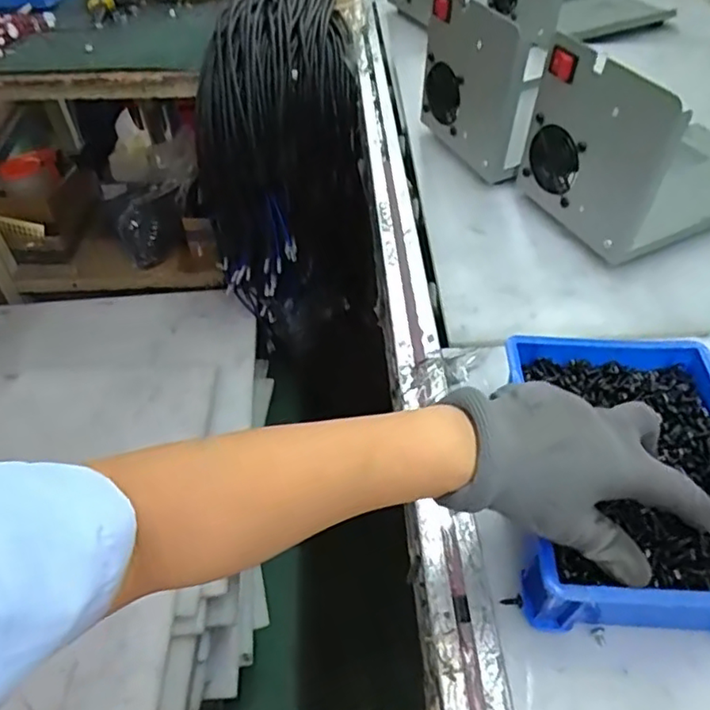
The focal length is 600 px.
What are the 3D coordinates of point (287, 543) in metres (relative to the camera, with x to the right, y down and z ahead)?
(-0.037, 0.102, 0.327)

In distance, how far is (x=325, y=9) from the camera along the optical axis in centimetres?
104.7

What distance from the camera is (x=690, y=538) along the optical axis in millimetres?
355

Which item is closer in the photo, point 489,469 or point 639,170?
point 489,469

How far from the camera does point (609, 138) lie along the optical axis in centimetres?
53.8

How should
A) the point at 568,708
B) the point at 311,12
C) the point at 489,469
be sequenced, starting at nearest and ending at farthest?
the point at 489,469
the point at 568,708
the point at 311,12

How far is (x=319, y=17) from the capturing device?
1.03 meters

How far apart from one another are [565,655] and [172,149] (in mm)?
1392

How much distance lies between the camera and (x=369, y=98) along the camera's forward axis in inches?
34.53

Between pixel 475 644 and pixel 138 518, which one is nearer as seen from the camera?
pixel 138 518

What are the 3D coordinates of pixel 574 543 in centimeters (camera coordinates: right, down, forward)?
(11.5, 9.9, 31.8)

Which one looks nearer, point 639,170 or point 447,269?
point 639,170

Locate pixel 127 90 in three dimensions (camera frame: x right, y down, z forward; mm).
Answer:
(-359, -418, 947)

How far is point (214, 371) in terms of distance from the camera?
42.96 inches

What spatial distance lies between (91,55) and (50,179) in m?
0.36

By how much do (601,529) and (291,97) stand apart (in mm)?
867

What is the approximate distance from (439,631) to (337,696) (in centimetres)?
74.5

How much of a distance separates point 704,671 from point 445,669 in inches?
5.92

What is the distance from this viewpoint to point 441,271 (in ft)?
2.01

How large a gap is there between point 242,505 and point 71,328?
985 mm

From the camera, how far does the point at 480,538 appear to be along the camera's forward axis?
40.8 centimetres

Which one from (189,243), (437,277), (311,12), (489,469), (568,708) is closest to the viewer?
(489,469)

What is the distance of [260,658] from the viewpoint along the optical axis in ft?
3.29
